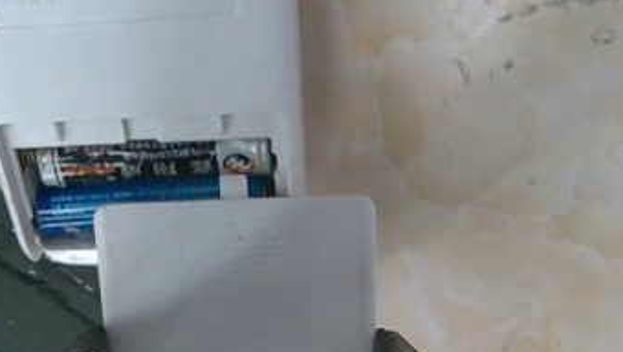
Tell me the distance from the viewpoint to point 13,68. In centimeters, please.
I'd estimate 12.7 cm.
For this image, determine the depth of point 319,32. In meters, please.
Point 319,32 sits about 0.140 m away.
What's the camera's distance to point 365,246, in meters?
Roughly 0.136 m from the viewpoint.
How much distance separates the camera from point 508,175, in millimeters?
154 mm or so.
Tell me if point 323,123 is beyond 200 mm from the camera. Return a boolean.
false
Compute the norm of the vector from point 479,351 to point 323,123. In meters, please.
0.067 m
